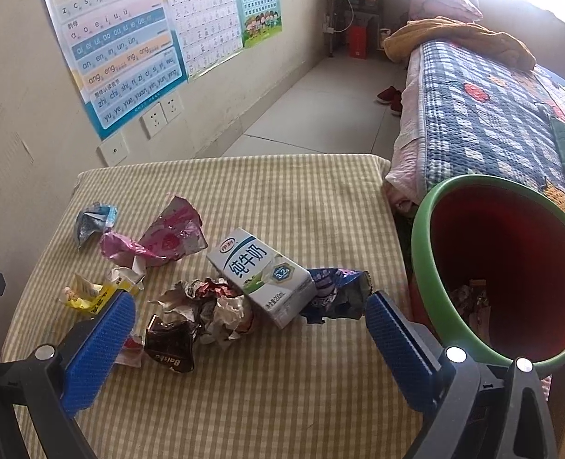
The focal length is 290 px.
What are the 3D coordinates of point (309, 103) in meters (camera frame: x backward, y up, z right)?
(-1.480, 0.693, 0.163)

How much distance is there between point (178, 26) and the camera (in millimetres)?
730

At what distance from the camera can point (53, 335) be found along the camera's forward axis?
27.0 cm

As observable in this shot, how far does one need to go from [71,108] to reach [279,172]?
1.890ft

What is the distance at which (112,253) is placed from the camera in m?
0.297

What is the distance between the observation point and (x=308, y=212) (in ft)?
1.259

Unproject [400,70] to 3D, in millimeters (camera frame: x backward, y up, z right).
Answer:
(-1812, 1177, 934)

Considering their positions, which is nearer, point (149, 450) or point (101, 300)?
point (149, 450)

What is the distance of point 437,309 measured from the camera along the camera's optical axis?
204 millimetres

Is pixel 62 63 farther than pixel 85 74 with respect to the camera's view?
No

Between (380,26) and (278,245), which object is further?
(380,26)

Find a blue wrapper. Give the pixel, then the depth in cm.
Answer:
(336, 292), 23.8 cm

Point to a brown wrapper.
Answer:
[170, 346]

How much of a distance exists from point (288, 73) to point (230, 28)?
0.653 metres

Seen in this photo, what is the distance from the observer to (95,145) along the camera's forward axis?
64.8 centimetres

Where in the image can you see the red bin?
[529, 273]

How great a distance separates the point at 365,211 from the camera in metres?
0.381

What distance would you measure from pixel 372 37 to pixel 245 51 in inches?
55.94

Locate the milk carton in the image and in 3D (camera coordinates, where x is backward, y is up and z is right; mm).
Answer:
(261, 276), at (-267, -44, -19)

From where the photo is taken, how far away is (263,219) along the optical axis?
1.257 ft

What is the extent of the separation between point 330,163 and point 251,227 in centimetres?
17.1
